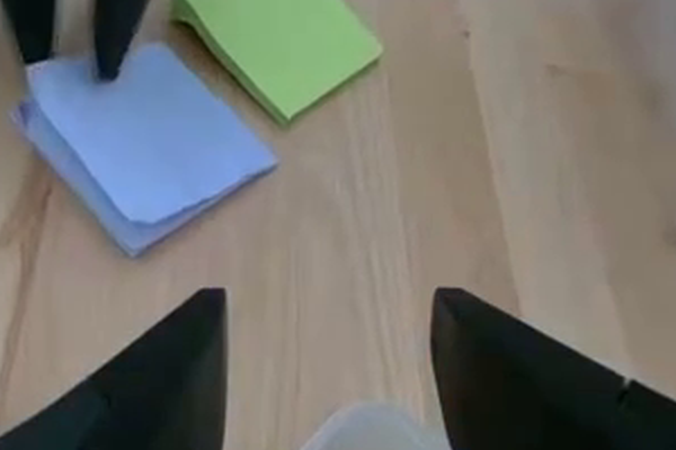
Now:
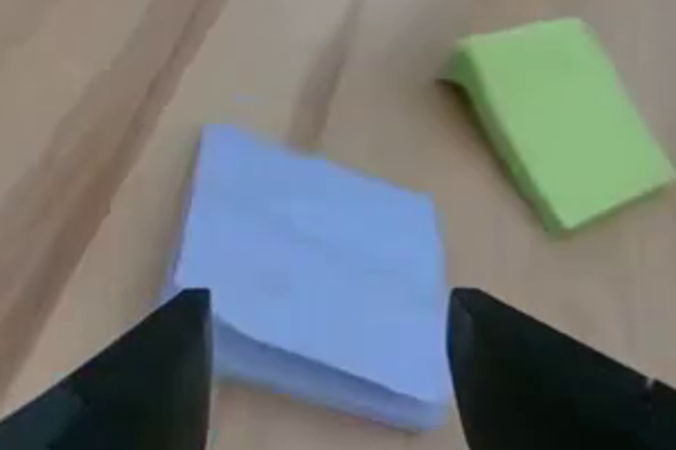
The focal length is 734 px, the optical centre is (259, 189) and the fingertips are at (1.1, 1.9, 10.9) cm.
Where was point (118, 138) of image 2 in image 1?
out of view
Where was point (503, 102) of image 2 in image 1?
[218, 35]
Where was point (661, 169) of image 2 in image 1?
[371, 49]
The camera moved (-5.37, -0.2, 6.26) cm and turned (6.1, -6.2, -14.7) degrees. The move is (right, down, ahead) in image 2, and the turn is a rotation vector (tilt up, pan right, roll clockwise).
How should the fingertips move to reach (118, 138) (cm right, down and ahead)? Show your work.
In image 1: out of view, so can't triangulate
Estimated depth ≈ 20.8 cm
Right of the camera = (x - centre x) × depth / focal length = (118 - 259) × 20.8 / 734 = -4.0 cm
Down from the camera = (y - centre y) × depth / focal length = (138 - 189) × 20.8 / 734 = -1.4 cm
From the fingertips = (right, down, depth) - fingertips = (-4.0, -1.4, 20.8) - (1.1, 1.9, 10.9) = (-5.1, -3.3, 9.9) cm
Between the fingers? no
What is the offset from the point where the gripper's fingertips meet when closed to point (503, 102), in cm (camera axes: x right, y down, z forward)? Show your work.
In image 1: (218, 35)
Lens distortion: small
With the camera's turn undone = (218, 35) rotated by (-6.1, 6.2, 14.7) degrees = (327, 119)
Parallax in x = 327 - 503 = -176 px
Pixels from centre = 327 - 259 = 68 px
Depth = (focal length × move right - pixels from centre × move ahead) / parallax = (734 × (-5.37) - 68 × 6.26) / (-176) = (-3941.58 - 425.68) / (-176) = -4367.26 / (-176) = 24.8 cm
Right of the camera = (x - centre x) × depth / focal length = (503 - 259) × 24.8 / 734 = 8.2 cm
Down from the camera = (y - centre y) × depth / focal length = (102 - 189) × 24.8 / 734 = -2.9 cm
From the fingertips = (right, down, depth) - fingertips = (8.2, -2.9, 24.8) - (1.1, 1.9, 10.9) = (7.1, -4.8, 13.9) cm
Between the fingers? no
